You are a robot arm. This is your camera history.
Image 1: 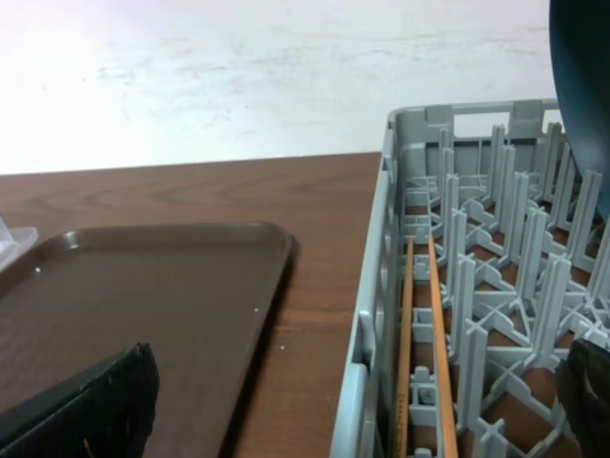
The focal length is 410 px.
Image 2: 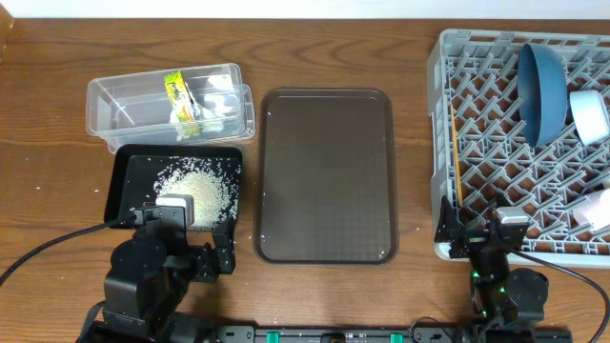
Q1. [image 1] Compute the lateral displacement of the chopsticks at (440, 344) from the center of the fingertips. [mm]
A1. 58 to the right

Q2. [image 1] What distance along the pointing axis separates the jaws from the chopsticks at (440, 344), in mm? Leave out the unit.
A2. 147

